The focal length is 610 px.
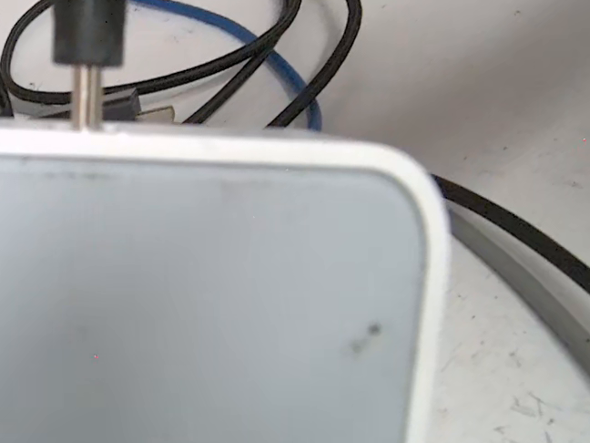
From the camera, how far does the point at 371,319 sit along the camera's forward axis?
2.82 inches

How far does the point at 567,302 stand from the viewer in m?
0.24

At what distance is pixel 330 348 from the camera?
7.0 centimetres

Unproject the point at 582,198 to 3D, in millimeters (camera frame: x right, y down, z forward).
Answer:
(99, -8, 271)

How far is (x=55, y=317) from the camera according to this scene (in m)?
0.06

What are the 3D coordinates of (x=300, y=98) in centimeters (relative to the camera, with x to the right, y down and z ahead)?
(0.0, -5.3, 29.9)

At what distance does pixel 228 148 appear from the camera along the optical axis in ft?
0.21

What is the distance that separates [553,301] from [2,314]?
209mm

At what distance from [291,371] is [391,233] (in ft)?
0.06

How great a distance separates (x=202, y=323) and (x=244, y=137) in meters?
0.02

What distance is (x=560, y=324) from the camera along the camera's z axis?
0.756 ft

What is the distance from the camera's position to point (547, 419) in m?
0.21

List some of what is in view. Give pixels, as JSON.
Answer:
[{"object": "white box", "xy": [122, 437]}]

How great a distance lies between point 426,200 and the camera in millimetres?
73
